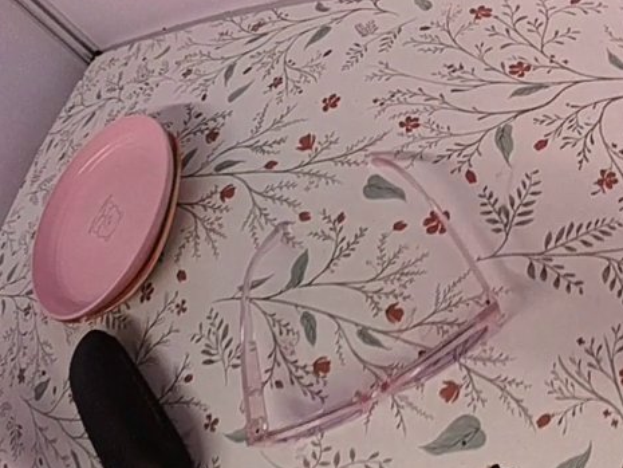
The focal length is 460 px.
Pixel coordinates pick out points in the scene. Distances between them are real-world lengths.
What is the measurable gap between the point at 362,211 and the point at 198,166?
170 millimetres

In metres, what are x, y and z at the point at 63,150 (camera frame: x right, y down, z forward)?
(-0.338, -0.117, 0.557)

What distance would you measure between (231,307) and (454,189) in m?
0.168

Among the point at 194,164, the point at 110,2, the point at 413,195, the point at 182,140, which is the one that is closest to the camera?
the point at 413,195

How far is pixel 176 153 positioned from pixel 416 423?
0.275m

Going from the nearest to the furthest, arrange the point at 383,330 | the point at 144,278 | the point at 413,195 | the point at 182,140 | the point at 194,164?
the point at 383,330 < the point at 413,195 < the point at 144,278 < the point at 194,164 < the point at 182,140

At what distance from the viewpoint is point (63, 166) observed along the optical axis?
0.535 metres

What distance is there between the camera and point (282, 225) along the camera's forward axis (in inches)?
12.60

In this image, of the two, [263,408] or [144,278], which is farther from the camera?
[144,278]

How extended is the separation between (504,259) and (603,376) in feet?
0.278

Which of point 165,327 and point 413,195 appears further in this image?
point 165,327

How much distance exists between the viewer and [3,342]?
45.0 centimetres

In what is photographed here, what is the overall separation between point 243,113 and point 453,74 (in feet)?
0.607

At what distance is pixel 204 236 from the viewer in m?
0.352

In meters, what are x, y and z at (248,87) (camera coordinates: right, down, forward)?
(-0.060, -0.136, 0.411)

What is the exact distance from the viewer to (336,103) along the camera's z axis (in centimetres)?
34.8

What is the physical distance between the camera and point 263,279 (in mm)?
307

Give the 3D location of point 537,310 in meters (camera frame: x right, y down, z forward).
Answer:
(0.119, 0.039, 0.218)

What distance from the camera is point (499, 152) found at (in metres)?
0.267

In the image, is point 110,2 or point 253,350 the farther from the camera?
point 110,2

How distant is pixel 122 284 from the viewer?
1.063 ft

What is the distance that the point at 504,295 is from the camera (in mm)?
230

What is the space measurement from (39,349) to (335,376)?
13.12 inches
